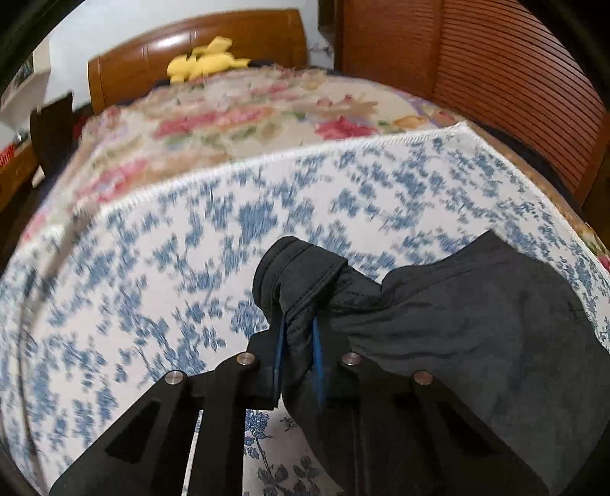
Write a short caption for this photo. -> Gripper holding dark fabric over a bed
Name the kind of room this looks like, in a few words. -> A bedroom
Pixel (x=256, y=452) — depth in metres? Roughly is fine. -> 0.12 m or so.
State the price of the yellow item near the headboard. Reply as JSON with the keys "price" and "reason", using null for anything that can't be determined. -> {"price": null, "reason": "The photo doesn't show what the item cost, so I can't tell."}
